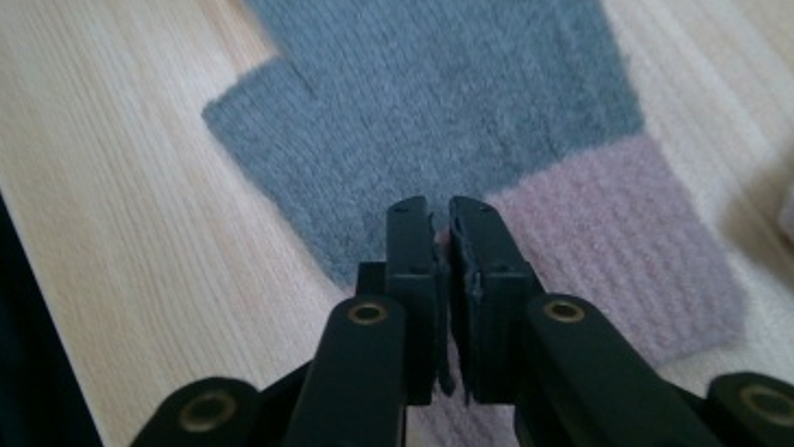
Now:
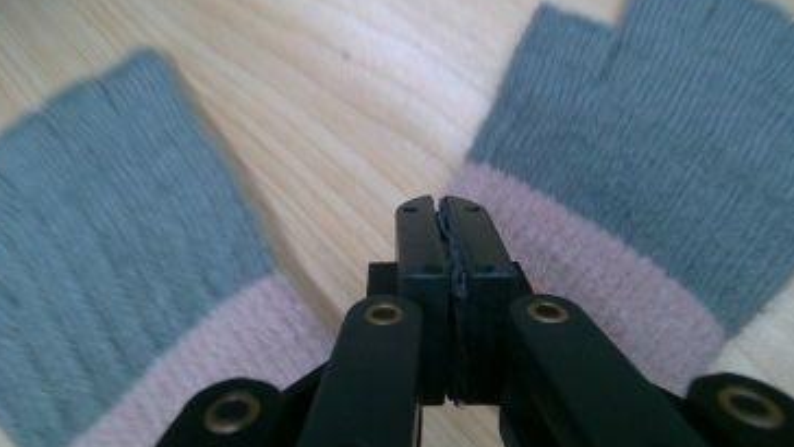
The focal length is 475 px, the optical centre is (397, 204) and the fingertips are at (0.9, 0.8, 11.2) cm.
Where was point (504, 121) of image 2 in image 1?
out of view
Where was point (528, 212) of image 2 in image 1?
out of view
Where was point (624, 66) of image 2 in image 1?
out of view
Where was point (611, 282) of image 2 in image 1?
out of view
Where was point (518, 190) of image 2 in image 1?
out of view
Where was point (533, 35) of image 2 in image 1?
out of view
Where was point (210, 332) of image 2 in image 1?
[566, 181]
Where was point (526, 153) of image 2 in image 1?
out of view
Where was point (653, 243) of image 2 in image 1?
out of view
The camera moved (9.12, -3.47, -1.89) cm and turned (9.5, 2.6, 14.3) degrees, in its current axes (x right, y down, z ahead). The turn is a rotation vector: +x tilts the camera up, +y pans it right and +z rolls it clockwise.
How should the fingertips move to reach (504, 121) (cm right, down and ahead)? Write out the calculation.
Match in image 1: out of view, so can't triangulate
Depth ≈ 14.7 cm
Right of the camera = (x - centre x) × depth / focal length = (504 - 397) × 14.7 / 475 = 3.3 cm
Down from the camera = (y - centre y) × depth / focal length = (121 - 204) × 14.7 / 475 = -2.6 cm
From the fingertips = (right, down, depth) - fingertips = (3.3, -2.6, 14.7) - (0.9, 0.8, 11.2) = (2.4, -3.4, 3.5) cm
Between the fingers? no
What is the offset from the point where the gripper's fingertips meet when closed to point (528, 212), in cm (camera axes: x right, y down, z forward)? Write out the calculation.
Match in image 1: out of view, so can't triangulate
Depth ≈ 13.6 cm
Right of the camera = (x - centre x) × depth / focal length = (528 - 397) × 13.6 / 475 = 3.8 cm
Down from the camera = (y - centre y) × depth / focal length = (212 - 204) × 13.6 / 475 = 0.2 cm
From the fingertips = (right, down, depth) - fingertips = (3.8, 0.2, 13.6) - (0.9, 0.8, 11.2) = (2.9, -0.6, 2.4) cm
Between the fingers? no
